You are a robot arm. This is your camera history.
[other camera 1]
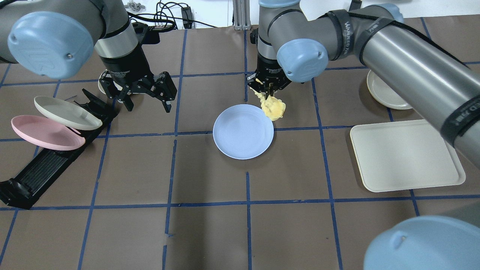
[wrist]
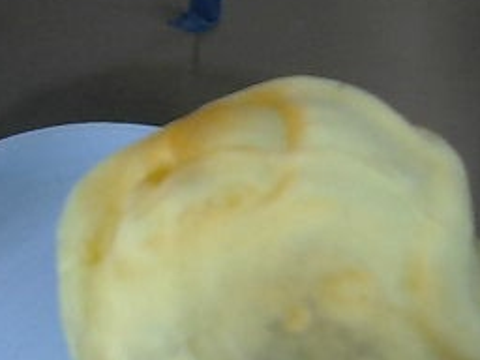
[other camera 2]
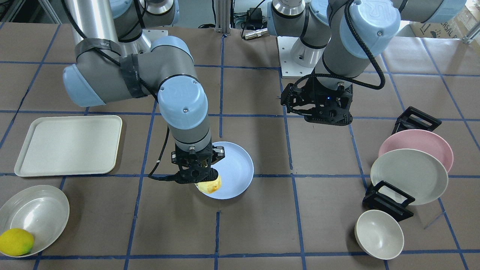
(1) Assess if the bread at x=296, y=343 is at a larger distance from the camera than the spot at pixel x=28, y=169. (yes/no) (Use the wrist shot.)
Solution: No.
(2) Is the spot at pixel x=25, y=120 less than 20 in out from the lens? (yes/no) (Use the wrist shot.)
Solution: Yes.
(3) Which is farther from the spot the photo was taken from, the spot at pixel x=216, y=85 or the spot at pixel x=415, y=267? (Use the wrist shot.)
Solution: The spot at pixel x=216, y=85.
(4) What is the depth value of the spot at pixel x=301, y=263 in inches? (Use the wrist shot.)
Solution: Around 5.5 in.
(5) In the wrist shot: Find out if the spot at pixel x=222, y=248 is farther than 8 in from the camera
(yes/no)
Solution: No.
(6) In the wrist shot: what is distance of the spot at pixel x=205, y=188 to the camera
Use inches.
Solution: Around 5.7 in.
